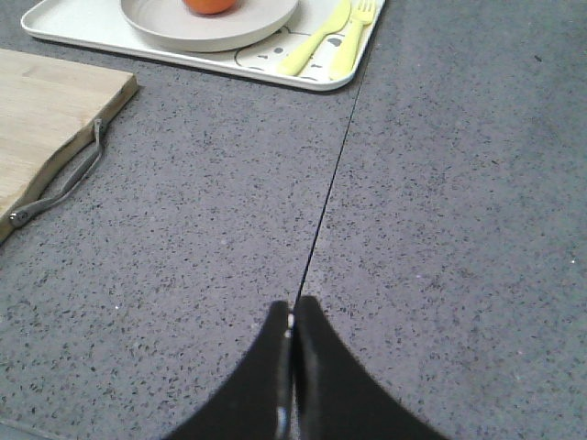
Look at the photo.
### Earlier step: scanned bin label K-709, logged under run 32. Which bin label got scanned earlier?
The scanned bin label was K-709.

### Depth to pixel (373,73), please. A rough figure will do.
45 cm.

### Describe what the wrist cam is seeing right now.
The view looks down on a dark grey speckled surface with a thin seam running through it. A white tray at the top holds a round plate with a reddish-orange object on it, next to pale yellow utensils. At the left there's a light wooden board with a thin grey curved object by its edge, and a dark blurry shape sits at the bottom edge.

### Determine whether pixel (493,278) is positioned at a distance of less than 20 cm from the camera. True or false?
False.

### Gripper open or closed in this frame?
I can't tell for sure, as only a dark blurry shape shows at the bottom edge.

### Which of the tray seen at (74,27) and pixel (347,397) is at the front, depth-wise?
Pixel (347,397).

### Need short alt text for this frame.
Speckled grey countertop with tray and wooden board

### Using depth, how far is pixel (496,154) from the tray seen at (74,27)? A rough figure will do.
46 cm.

